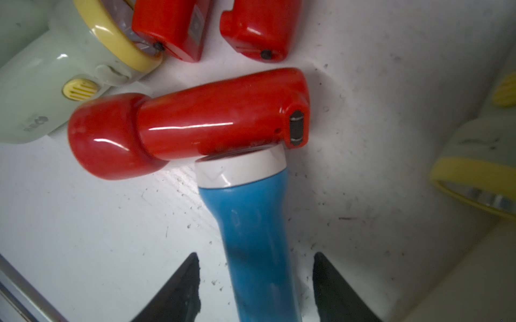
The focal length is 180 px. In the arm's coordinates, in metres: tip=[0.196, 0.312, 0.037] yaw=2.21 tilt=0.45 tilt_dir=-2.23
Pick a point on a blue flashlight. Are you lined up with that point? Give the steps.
Blue flashlight: at (251, 236)
Spot straight below the gripper: (257, 262)
Offset right in the picture ≈ -0.002 m
Offset up in the picture ≈ 0.017 m
Picture right, in the arm's axes = (cos(yaw), sin(yaw)) = (cos(2.21), sin(2.21)) = (-0.597, 0.803)
Picture up, in the arm's axes = (-sin(yaw), cos(yaw)) = (-0.803, -0.597)
Move = offset right · picture right + offset up · picture up = -0.002 · (-0.597, 0.803) + 0.017 · (-0.803, -0.597) = (-0.012, -0.012) m
New position = tip + move = (0.196, 0.312) + (-0.012, -0.012) = (0.184, 0.300) m
Length of the move = √((-0.012)² + (-0.012)²) = 0.017 m
Lined up (within 0.02 m)? 0.017 < 0.02, so yes
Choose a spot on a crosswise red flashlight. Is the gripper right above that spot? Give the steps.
Crosswise red flashlight: at (194, 122)
Spot straight below the gripper: (257, 262)
Offset right in the picture ≈ -0.031 m
Offset up in the picture ≈ 0.068 m
Picture right, in the arm's axes = (cos(yaw), sin(yaw)) = (cos(2.21), sin(2.21)) = (-0.597, 0.803)
Picture up, in the arm's axes = (-sin(yaw), cos(yaw)) = (-0.803, -0.597)
Move = offset right · picture right + offset up · picture up = -0.031 · (-0.597, 0.803) + 0.068 · (-0.803, -0.597) = (-0.036, -0.065) m
New position = tip + move = (0.196, 0.312) + (-0.036, -0.065) = (0.160, 0.247) m
Length of the move = √((-0.036)² + (-0.065)²) = 0.074 m
Lined up (within 0.02 m)? 0.074 ≥ 0.02, so no
